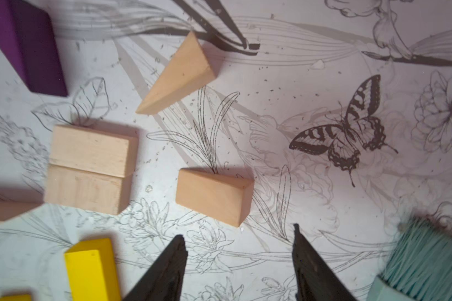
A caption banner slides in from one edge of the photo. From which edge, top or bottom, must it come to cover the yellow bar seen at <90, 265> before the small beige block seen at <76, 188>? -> Bottom.
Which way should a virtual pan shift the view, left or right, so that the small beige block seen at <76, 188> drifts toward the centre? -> Left.
